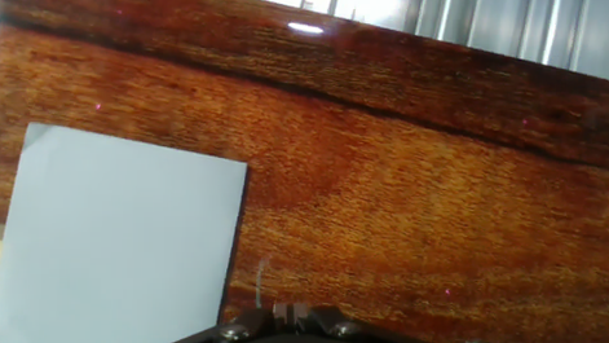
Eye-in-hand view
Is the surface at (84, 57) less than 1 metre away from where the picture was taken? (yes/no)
Yes.
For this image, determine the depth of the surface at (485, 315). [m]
Looks like 0.432 metres.
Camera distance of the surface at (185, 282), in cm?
Looks like 42.9 centimetres.
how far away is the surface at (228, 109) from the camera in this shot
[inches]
17.0 inches from the camera.
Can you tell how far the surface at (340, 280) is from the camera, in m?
0.430 metres, roughly.
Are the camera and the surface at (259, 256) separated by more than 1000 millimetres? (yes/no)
No.
